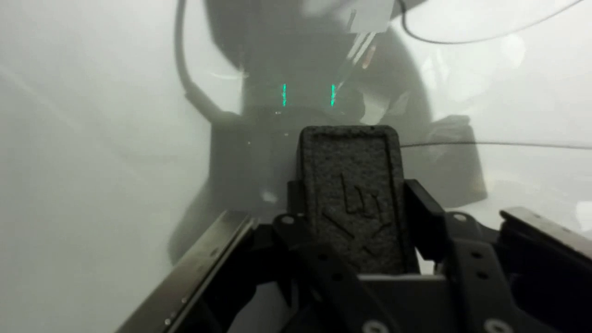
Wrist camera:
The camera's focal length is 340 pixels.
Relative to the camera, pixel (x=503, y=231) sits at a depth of 12 cm.
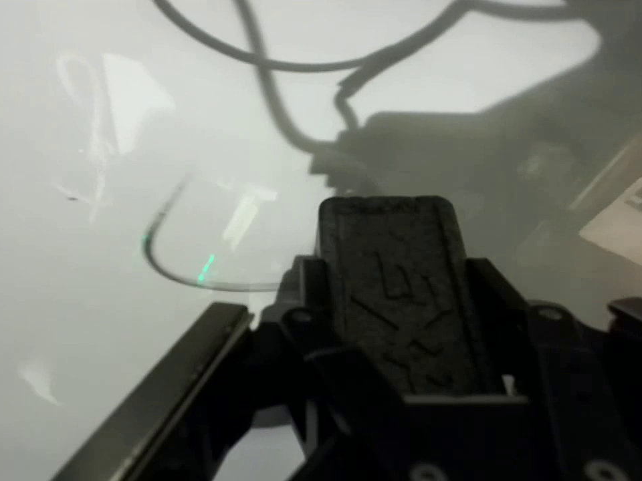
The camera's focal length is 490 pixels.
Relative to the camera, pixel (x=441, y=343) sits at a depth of 14 cm.
